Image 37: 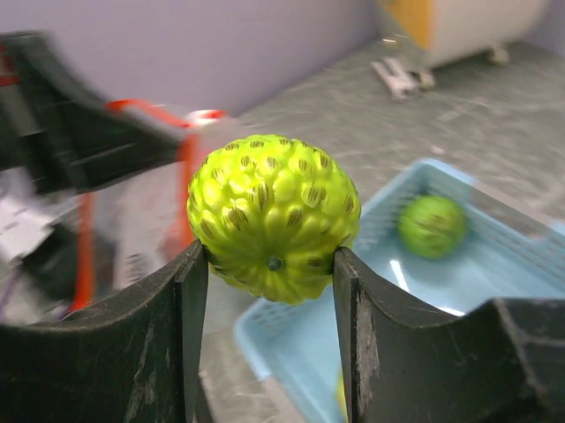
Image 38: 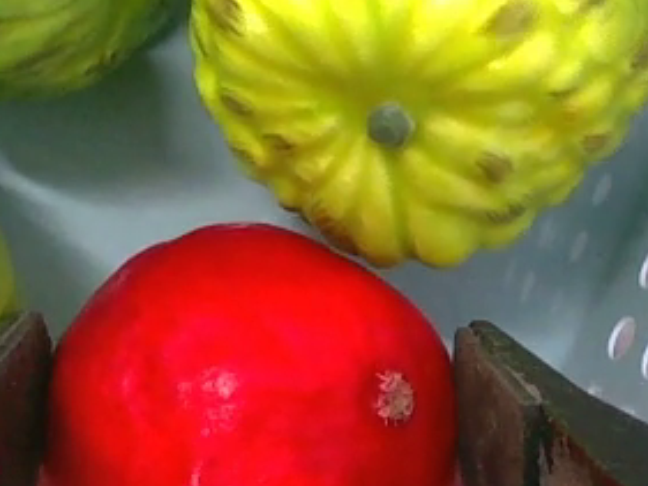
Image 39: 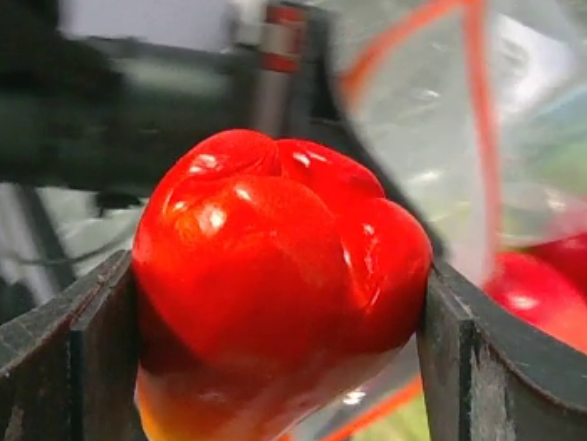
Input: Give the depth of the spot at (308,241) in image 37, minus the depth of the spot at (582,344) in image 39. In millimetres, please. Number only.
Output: -168
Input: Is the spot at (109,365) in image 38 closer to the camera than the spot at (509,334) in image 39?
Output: nope
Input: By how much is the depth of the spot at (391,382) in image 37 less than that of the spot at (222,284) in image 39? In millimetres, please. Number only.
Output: 45
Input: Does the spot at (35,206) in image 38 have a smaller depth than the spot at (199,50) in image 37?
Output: yep
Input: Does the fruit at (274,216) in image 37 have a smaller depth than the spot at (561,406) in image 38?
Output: nope
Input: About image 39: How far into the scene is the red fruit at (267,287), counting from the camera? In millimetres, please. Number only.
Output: 117
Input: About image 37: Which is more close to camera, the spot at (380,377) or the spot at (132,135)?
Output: spot at (380,377)
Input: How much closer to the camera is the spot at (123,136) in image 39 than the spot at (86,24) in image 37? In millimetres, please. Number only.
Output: 305
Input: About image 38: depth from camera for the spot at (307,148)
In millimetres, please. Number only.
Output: 136
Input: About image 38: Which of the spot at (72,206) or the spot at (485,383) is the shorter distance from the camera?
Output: spot at (485,383)
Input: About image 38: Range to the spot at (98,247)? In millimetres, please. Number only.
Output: 191
